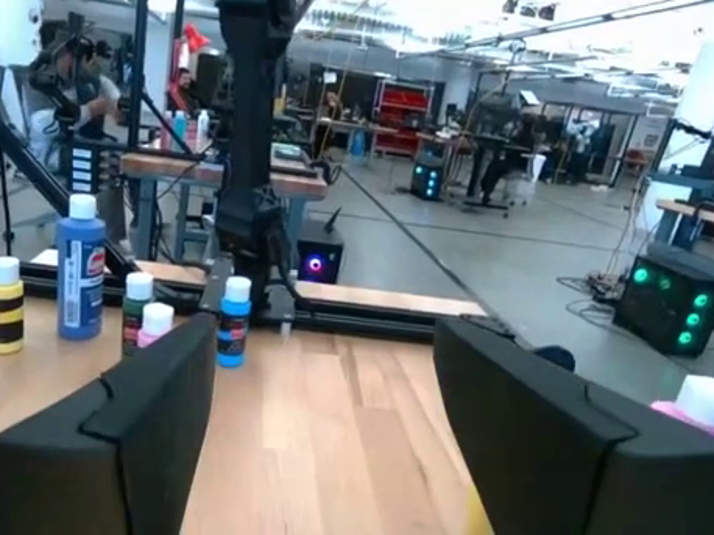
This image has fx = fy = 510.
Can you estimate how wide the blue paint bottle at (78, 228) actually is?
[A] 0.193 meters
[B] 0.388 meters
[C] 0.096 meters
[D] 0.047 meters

[D] 0.047 meters

